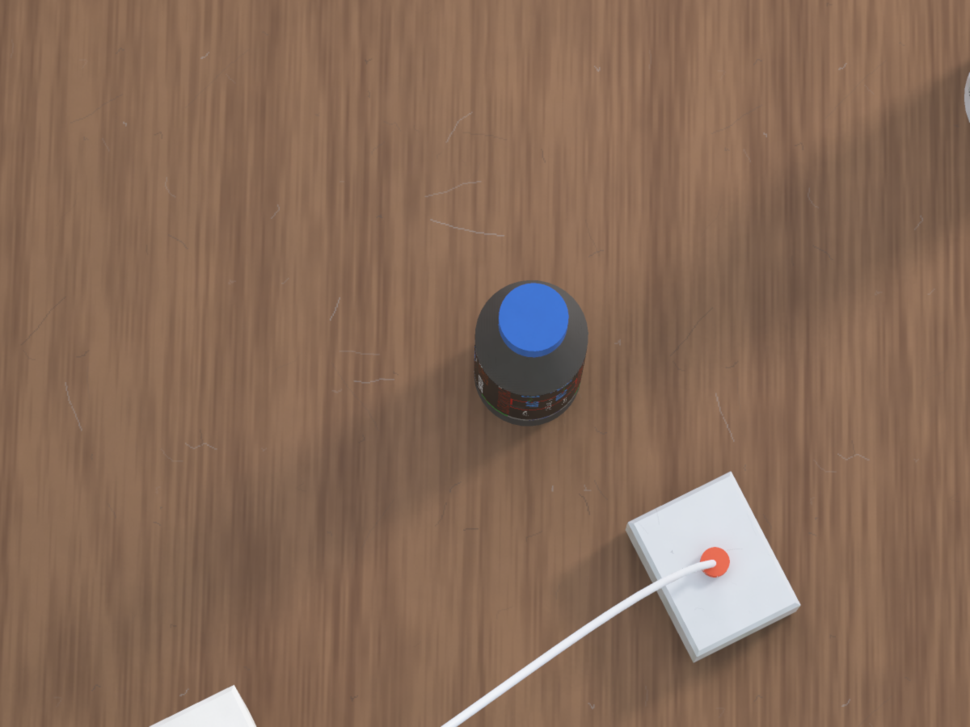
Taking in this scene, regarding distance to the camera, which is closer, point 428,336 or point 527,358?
point 527,358

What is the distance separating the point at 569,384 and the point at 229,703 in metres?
0.212

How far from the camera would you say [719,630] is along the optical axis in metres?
1.555

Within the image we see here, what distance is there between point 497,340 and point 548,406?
0.226ft

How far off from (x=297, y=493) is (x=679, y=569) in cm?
18.1

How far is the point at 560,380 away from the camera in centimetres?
151.5

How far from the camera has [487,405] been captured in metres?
1.593

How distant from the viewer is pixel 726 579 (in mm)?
1560

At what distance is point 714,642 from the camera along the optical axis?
5.099 feet

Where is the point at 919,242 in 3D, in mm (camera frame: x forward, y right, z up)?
(1619, 204, 57)

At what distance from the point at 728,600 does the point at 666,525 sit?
0.044m

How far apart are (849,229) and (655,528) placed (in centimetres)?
17.6

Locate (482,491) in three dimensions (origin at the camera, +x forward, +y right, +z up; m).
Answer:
(1.594, -0.001, -0.059)

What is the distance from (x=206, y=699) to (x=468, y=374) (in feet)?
0.738

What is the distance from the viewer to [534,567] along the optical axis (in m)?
1.587

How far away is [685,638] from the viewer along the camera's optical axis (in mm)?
1564

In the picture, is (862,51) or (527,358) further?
(862,51)

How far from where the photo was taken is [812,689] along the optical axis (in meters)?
1.577

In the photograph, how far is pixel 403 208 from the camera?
1.620 meters

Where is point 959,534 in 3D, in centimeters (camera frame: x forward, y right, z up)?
(159.2, 21.9, -7.9)
